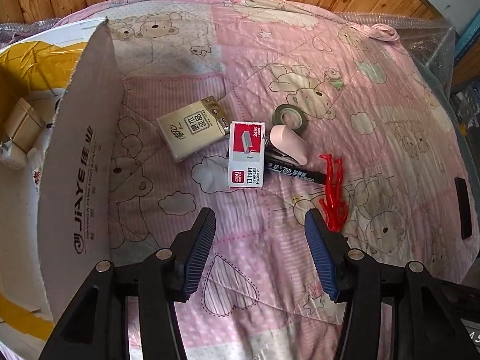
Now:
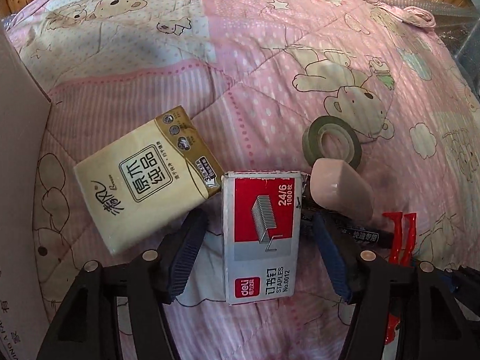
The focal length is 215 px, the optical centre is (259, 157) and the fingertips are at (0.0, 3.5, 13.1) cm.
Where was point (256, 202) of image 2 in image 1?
[243, 134]
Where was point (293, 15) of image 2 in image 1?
[274, 42]
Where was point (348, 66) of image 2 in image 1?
[307, 76]
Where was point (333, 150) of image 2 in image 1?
[289, 122]
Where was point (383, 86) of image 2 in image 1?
[332, 88]
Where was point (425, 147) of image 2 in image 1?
[363, 127]
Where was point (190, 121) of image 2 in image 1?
[216, 103]
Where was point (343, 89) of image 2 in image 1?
[301, 90]
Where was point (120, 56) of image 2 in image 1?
[169, 66]
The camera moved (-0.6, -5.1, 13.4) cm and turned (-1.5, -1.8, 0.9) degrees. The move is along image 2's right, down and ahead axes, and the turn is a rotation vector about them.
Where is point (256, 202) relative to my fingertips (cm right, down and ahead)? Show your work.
In image 1: (243, 134)
Lens distortion: small
With the camera's turn undone = (243, 134) rotated by (1.5, 1.8, -0.9) degrees = (249, 129)
Shift in y = 129 - 202 = -73 px
Pixels from centre = 129 - 157 = -28 px
Depth = (focal length * move down - pixels from centre * move ahead) / shift = (215 * (-5.1) - (-28) * 13.4) / (-73) = (-1096.5 - (-375.2)) / (-73) = -721.3 / (-73) = 9.9 cm
Right of the camera = (x - centre x) * depth / focal length = (256 - 259) * 9.9 / 215 = -0.1 cm
Down from the camera = (y - centre y) * depth / focal length = (202 - 157) * 9.9 / 215 = 2.1 cm
Offset = (right, down, depth) - fingertips = (-0.1, 2.1, 9.9) - (0.0, 3.5, 13.1) = (-0.1, -1.4, -3.2) cm
Between the fingers? no
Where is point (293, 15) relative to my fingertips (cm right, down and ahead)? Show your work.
In image 1: (274, 42)
Lens distortion: too large to triangulate
Depth: about 21.7 cm
Right of the camera: about 4.1 cm
Down from the camera: about -17.1 cm
Offset = (right, down, depth) - fingertips = (4.1, -17.1, 21.7) - (0.0, 3.5, 13.1) = (4.1, -20.6, 8.6) cm
Between the fingers? no
